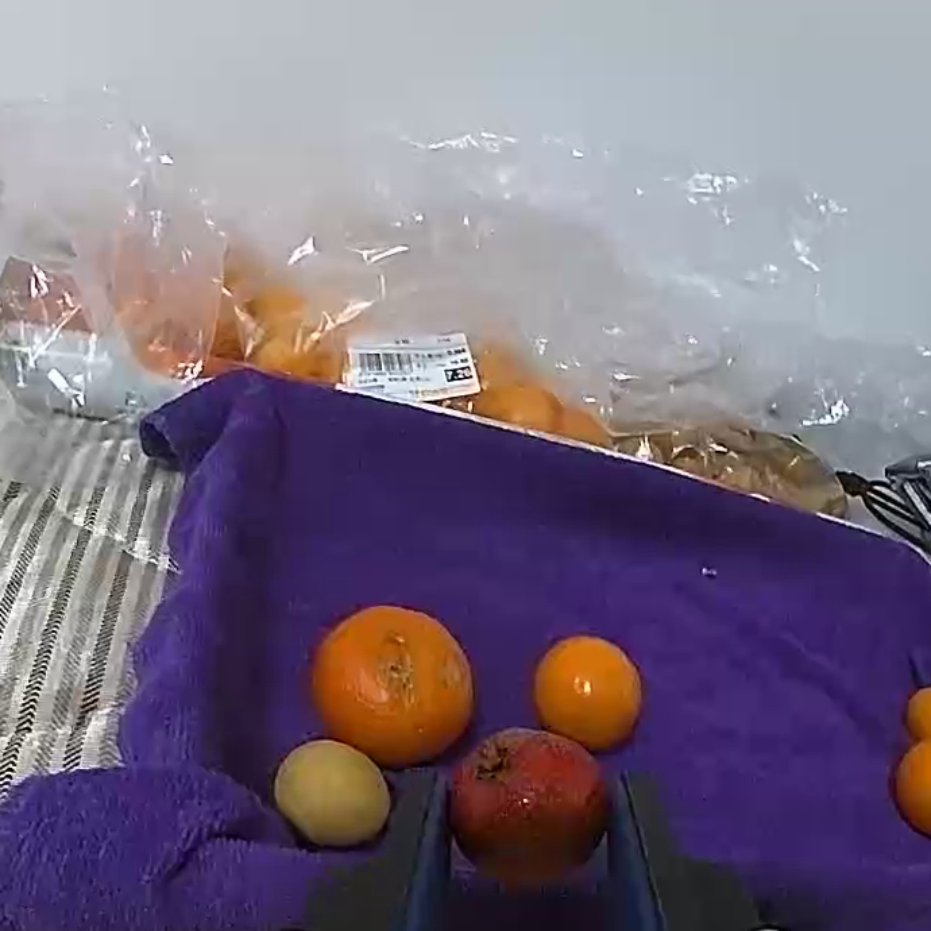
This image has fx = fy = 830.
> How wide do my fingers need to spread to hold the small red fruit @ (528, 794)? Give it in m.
I'd estimate 0.022 metres.
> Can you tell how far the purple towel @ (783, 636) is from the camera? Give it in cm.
It's 33.3 centimetres away.
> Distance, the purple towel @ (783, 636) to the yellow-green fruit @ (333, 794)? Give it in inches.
They're about 8.7 inches apart.
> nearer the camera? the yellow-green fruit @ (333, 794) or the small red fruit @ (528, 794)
That's the small red fruit.
